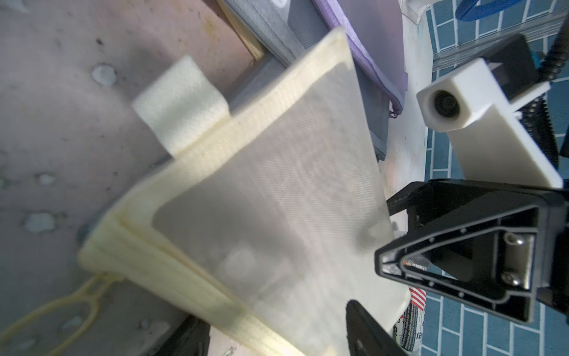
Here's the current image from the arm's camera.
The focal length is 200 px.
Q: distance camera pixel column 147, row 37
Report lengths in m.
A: 0.076
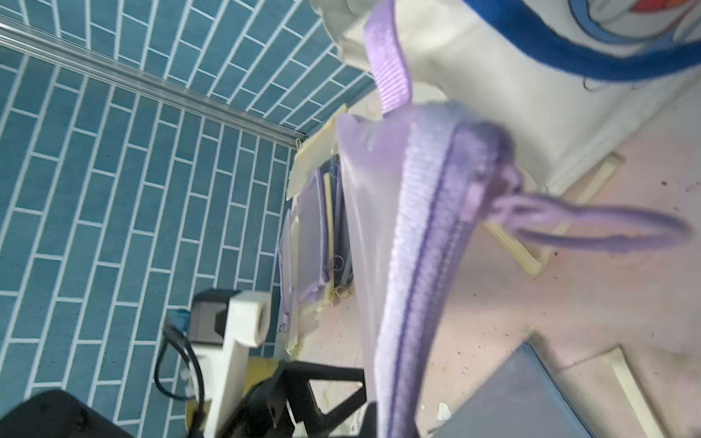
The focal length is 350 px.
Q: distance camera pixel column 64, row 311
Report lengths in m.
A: 0.637
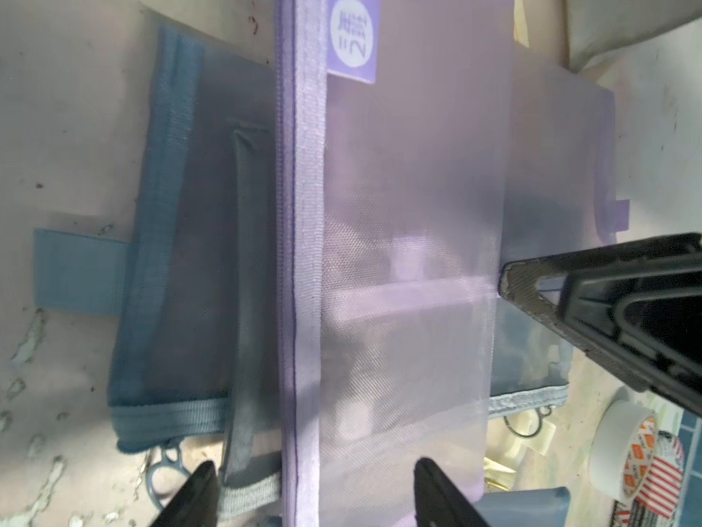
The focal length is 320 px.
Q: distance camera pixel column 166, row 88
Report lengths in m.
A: 0.099
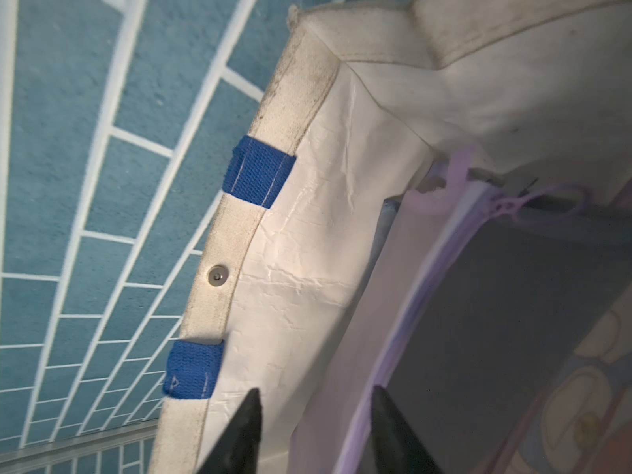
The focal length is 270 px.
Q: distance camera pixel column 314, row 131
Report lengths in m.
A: 0.160
